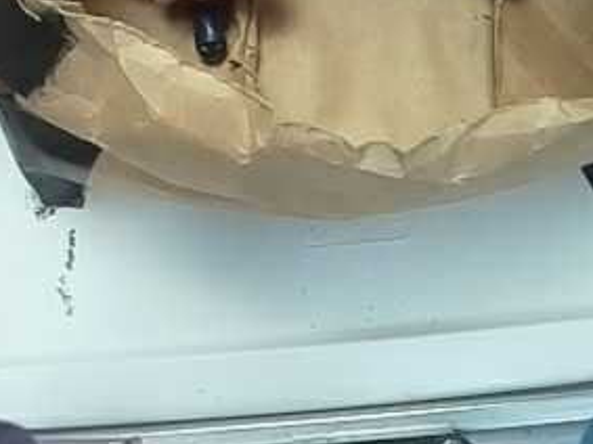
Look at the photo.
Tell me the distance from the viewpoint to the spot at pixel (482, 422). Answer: The distance from the camera to the spot at pixel (482, 422) is 28.0 cm.
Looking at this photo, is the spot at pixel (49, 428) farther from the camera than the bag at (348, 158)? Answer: Yes
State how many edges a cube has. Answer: Twelve edges
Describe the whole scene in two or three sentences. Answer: A crumpled brown paper bag, open at the top of the view, sits against a smooth white surface, with black patches that look like tape at its left side. A dark, rounded-tip object is visible inside it. The white surface has a few dark specks and scuffs, and a ledge or edge runs along the bottom.
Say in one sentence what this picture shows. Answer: It shows a wrinkled brown paper bag with a dark object inside, on a white surface marked with small dark specks.
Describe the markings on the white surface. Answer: Small dark specks and black scuffs
